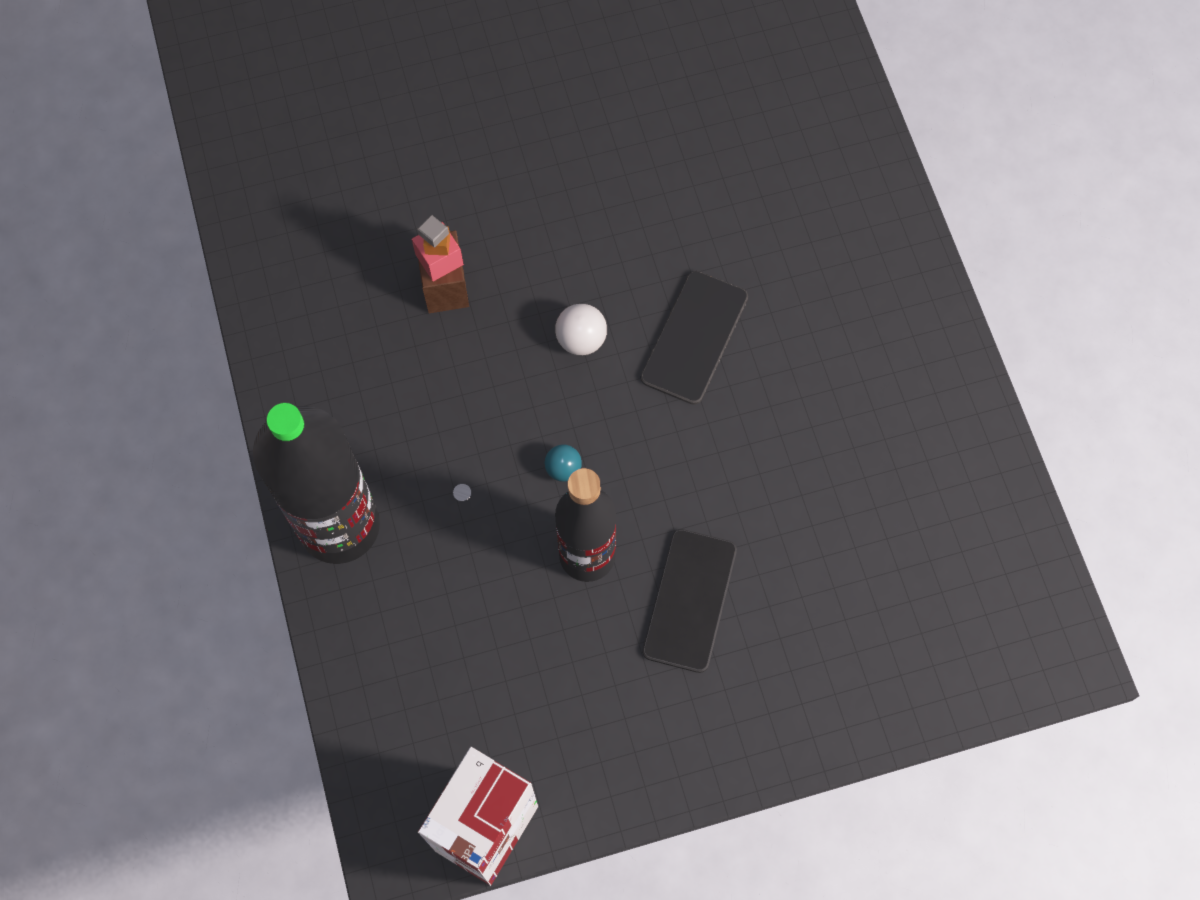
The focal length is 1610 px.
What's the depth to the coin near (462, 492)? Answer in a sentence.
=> Its depth is about 1.74 m.
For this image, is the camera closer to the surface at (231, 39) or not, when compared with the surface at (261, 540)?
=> Yes.
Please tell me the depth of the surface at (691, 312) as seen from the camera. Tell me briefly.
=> Approximately 1.80 m.
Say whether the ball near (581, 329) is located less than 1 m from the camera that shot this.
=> No.
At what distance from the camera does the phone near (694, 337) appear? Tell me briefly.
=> 1.79 m, roughly.
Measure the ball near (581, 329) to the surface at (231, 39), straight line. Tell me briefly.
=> Roughly 0.59 m.
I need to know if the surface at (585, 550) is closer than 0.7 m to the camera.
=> No.
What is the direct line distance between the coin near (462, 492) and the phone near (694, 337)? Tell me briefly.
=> roughly 0.31 m
